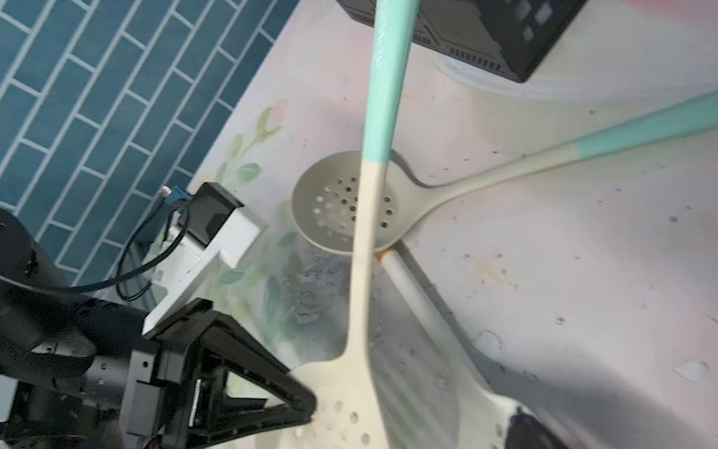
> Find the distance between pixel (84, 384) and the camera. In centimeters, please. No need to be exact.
Around 23 cm.
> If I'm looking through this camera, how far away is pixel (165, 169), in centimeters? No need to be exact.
Around 66 cm.
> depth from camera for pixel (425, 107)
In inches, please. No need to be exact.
Around 16 in.
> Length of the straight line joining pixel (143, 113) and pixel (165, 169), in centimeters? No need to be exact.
Around 10 cm.
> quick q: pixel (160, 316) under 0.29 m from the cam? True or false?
True.
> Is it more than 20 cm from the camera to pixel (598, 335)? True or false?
True.
